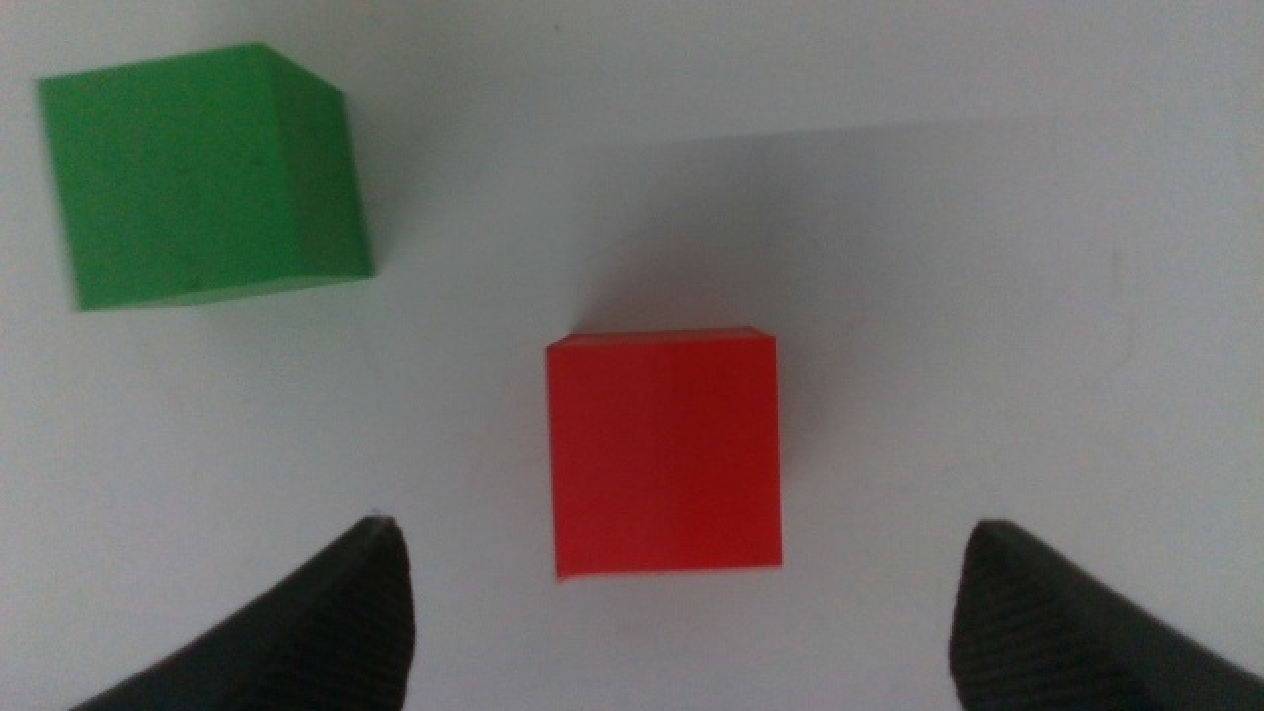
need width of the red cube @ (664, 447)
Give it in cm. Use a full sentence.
The red cube @ (664, 447) is roughly 4.7 cm across.

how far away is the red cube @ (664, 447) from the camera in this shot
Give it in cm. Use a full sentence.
Looking through the camera, the red cube @ (664, 447) is about 18.5 cm away.

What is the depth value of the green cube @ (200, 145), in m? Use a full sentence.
The depth of the green cube @ (200, 145) is 0.190 m.

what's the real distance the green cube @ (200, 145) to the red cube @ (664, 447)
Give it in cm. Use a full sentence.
Taking depth into account, the green cube @ (200, 145) and the red cube @ (664, 447) are 11.7 cm apart.

